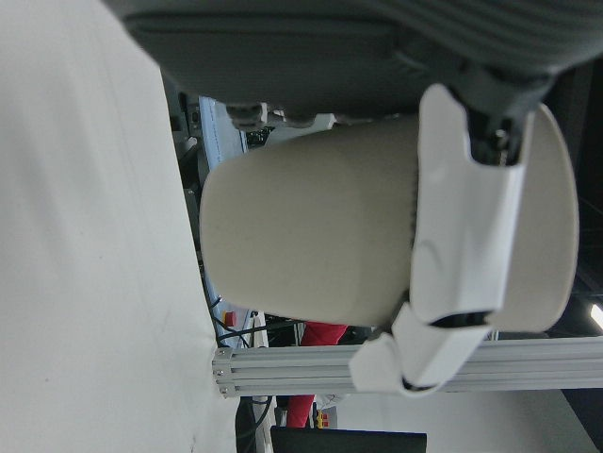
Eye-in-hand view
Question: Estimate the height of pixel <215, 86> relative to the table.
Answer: Approx. 167mm

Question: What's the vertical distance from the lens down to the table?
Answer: Approx. 193mm

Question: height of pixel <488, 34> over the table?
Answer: Approx. 214mm

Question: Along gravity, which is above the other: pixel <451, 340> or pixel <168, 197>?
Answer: Pixel <451, 340>

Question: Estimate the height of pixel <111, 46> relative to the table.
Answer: Approx. 0mm

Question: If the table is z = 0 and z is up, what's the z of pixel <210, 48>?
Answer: Approx. 171mm

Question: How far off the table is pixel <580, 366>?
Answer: Approx. 476mm

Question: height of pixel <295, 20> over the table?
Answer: Approx. 187mm

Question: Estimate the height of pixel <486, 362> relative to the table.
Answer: Approx. 361mm

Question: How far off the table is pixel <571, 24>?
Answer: Approx. 224mm

